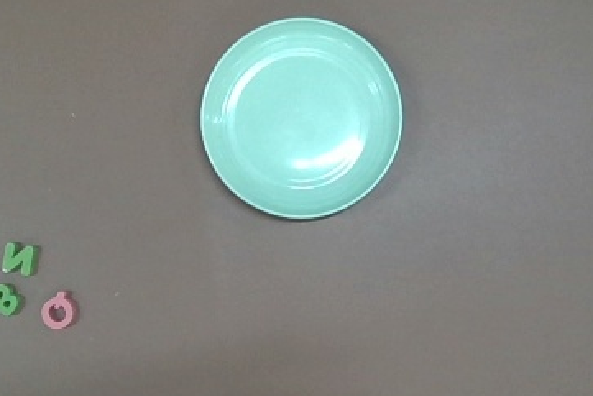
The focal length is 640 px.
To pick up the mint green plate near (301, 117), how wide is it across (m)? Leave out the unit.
0.200
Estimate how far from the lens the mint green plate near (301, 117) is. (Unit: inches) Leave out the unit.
25.2
